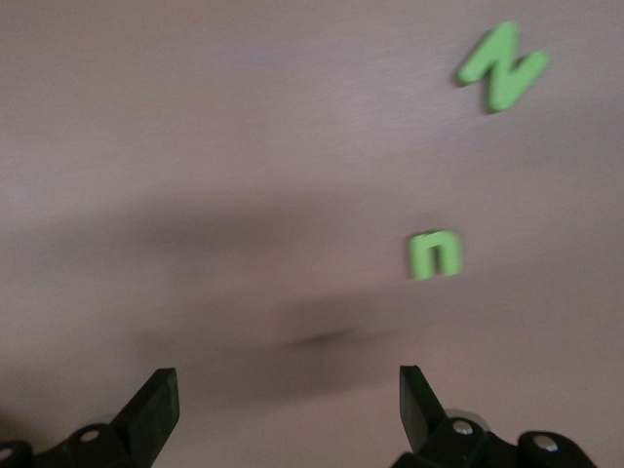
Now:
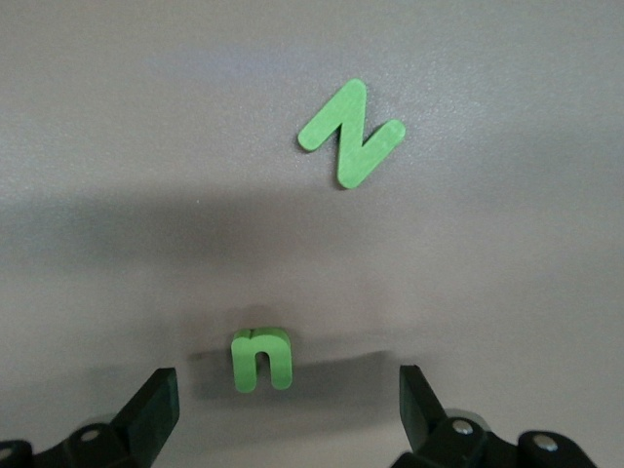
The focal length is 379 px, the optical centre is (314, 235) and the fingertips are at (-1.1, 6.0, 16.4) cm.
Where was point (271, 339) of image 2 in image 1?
[445, 235]
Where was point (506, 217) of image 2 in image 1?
out of view
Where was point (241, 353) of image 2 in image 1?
[421, 247]
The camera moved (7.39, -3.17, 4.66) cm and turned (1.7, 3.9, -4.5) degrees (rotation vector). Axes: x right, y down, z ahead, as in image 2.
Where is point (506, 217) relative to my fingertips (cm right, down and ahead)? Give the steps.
Same point in image 1: out of view, so can't triangulate
Depth by eye: about 15.3 cm
Right of the camera = (x - centre x) * depth / focal length = (506 - 314) * 15.3 / 379 = 7.8 cm
Down from the camera = (y - centre y) * depth / focal length = (217 - 235) * 15.3 / 379 = -0.7 cm
From the fingertips = (right, down, depth) - fingertips = (7.8, -0.7, 15.3) - (-1.1, 6.0, 16.4) = (8.9, -6.7, -1.1) cm
Between the fingers? no
